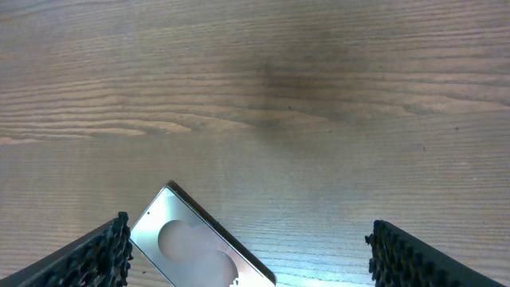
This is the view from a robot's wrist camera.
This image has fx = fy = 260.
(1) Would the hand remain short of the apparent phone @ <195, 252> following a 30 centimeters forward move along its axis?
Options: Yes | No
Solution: No
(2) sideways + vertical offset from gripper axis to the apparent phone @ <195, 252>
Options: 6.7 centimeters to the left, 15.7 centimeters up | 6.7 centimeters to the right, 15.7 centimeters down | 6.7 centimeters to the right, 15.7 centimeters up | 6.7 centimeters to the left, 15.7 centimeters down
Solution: 6.7 centimeters to the left, 15.7 centimeters down
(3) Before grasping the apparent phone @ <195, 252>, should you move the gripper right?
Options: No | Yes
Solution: No
